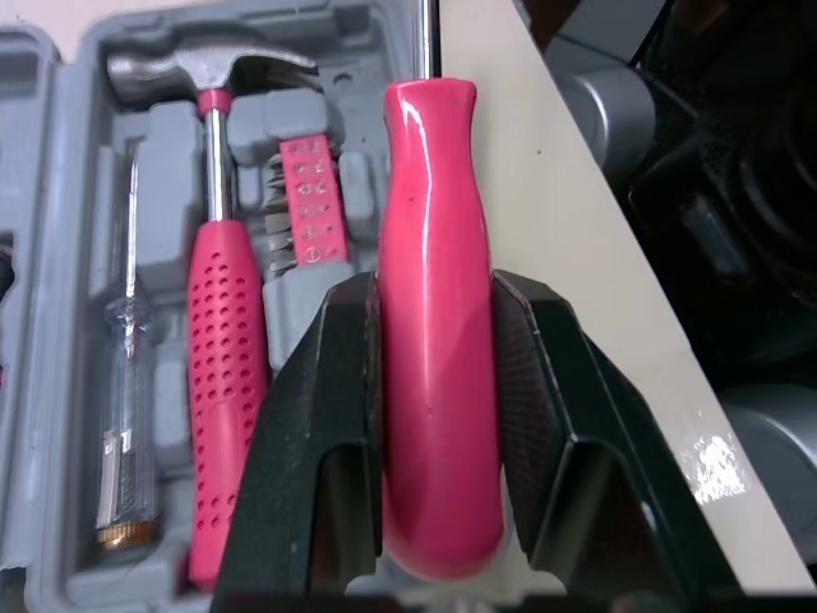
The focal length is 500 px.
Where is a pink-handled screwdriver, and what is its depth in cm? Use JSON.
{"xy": [441, 473], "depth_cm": 7.4}
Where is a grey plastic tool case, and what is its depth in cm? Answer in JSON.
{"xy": [67, 133], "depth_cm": 16.0}
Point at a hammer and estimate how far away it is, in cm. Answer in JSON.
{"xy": [227, 370], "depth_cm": 13.1}
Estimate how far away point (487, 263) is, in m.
0.088
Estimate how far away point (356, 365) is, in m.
0.064
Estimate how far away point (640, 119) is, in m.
0.321
